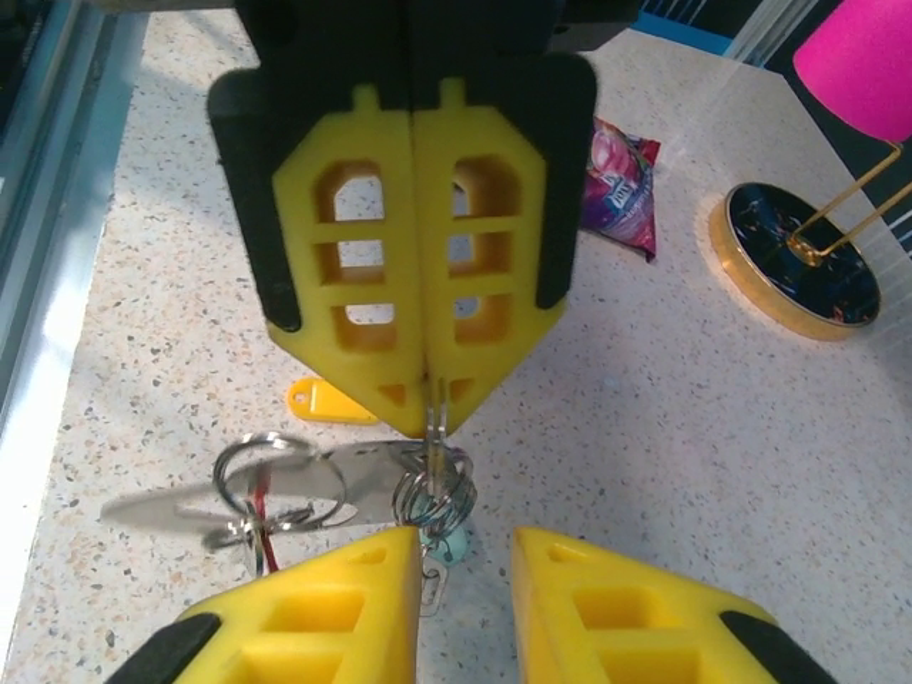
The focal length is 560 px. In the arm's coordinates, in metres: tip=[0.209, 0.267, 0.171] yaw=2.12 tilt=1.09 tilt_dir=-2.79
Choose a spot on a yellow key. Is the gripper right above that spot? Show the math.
Yellow key: at (331, 403)
Spot straight below the gripper: (324, 650)
Error right in the picture ≈ -0.011 m
Error up in the picture ≈ 0.104 m
Picture right, in the arm's axes = (cos(yaw), sin(yaw)) = (cos(2.12), sin(2.12)) = (-0.522, 0.853)
Picture up, in the arm's axes = (-sin(yaw), cos(yaw)) = (-0.853, -0.522)
Move = error right · picture right + error up · picture up = -0.011 · (-0.522, 0.853) + 0.104 · (-0.853, -0.522) = (-0.083, -0.064) m
New position = tip + move = (0.209, 0.267) + (-0.083, -0.064) = (0.126, 0.203) m
Distance to move = √((-0.083)² + (-0.064)²) = 0.105 m
Lined up (within 0.02 m)? 0.105 ≥ 0.02, so no
